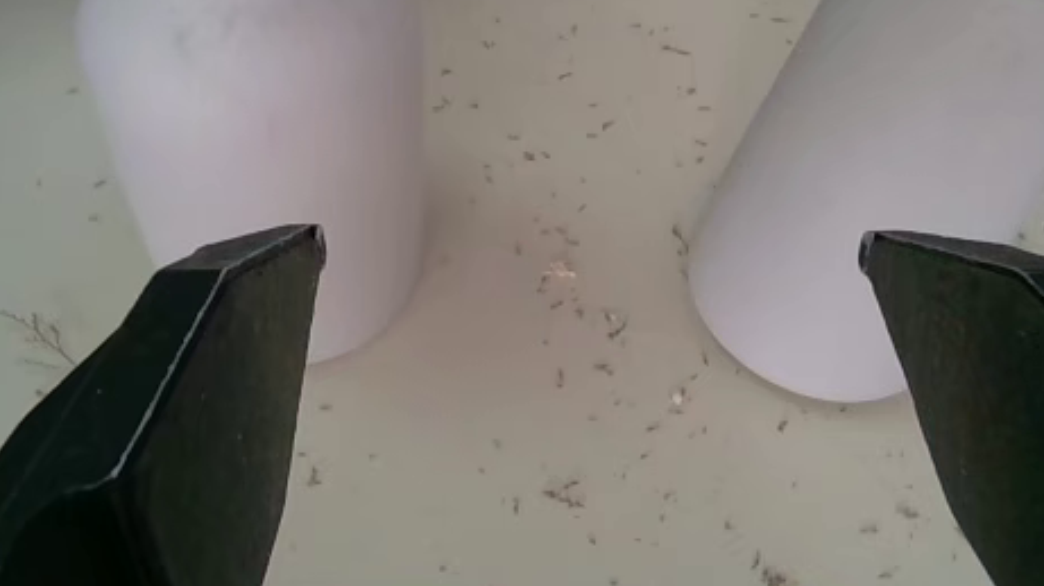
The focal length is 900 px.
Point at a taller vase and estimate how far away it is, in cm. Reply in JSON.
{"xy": [247, 19], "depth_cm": 17.2}
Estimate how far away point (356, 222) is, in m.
0.218
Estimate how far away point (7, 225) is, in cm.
27.3
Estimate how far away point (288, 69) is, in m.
0.178
